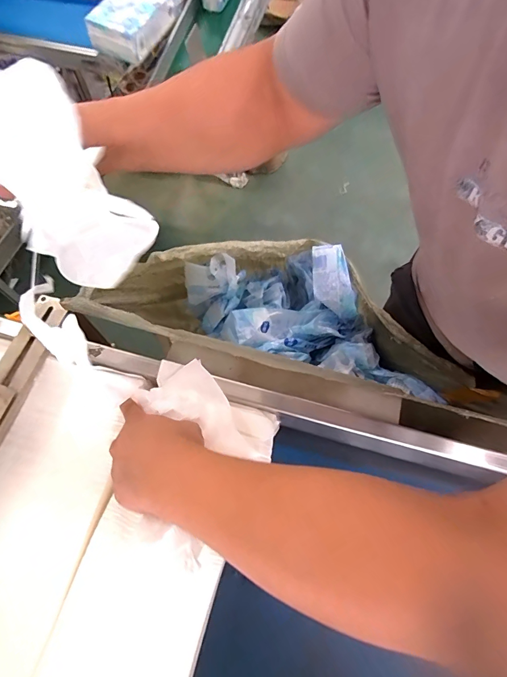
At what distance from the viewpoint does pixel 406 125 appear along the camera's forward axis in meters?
0.27

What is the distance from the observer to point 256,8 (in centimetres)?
153.1

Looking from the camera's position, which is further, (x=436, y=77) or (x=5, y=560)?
(x=5, y=560)

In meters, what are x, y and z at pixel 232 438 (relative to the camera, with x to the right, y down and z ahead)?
(-0.027, 0.127, 0.445)

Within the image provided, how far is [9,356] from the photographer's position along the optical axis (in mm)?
468

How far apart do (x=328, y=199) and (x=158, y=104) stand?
1723 mm

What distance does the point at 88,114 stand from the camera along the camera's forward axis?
34.2cm

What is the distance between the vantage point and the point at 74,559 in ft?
1.35

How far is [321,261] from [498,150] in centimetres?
51.7

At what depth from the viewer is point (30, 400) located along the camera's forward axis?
1.598ft

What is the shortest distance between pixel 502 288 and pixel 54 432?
52.7 centimetres

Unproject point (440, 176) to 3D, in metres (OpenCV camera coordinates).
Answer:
(0.143, -0.124, 0.271)

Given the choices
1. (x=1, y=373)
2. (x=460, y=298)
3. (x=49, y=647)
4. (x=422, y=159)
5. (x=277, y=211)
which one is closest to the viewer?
(x=422, y=159)

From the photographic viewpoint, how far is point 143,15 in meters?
1.16

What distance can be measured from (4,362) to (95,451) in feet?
0.55

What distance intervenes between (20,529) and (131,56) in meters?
1.42

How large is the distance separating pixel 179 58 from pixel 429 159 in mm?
1673

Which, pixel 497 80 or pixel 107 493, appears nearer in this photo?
pixel 497 80

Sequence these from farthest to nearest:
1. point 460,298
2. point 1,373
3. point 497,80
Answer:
point 1,373 > point 460,298 > point 497,80

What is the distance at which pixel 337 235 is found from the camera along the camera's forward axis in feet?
6.45

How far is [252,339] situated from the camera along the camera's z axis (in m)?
0.73

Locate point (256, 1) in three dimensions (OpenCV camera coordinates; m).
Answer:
(0.014, -1.462, 1.535)

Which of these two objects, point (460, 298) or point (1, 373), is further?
point (1, 373)
